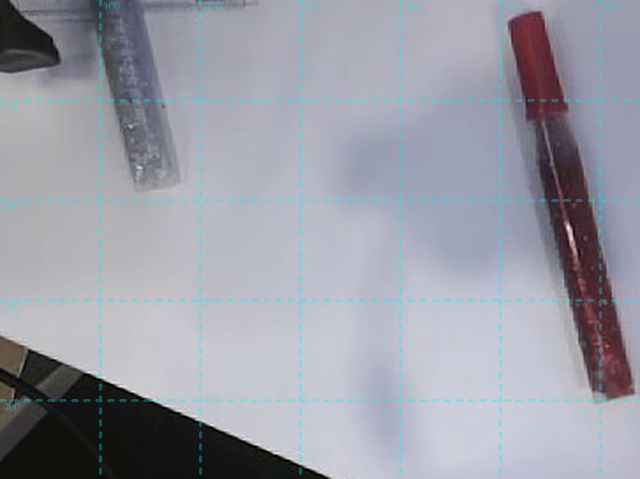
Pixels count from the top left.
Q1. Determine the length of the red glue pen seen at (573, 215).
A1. ~12.9 cm

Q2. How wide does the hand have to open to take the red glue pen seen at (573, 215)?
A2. ~1.5 cm

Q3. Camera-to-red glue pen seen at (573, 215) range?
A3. ~28.6 cm

